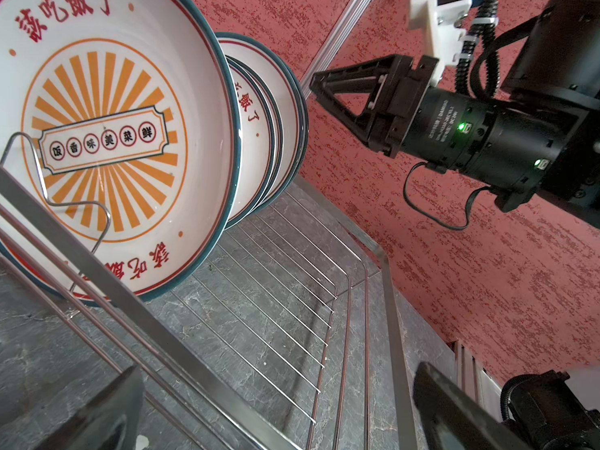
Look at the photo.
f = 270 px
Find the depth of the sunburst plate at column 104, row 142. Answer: 7in.
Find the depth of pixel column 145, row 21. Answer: 6in.
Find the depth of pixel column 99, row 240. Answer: 7in.
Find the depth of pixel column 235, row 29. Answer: 22in.
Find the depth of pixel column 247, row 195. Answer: 11in.
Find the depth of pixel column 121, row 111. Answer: 7in.
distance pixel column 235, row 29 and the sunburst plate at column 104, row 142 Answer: 20in.
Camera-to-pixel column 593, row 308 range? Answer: 23in.
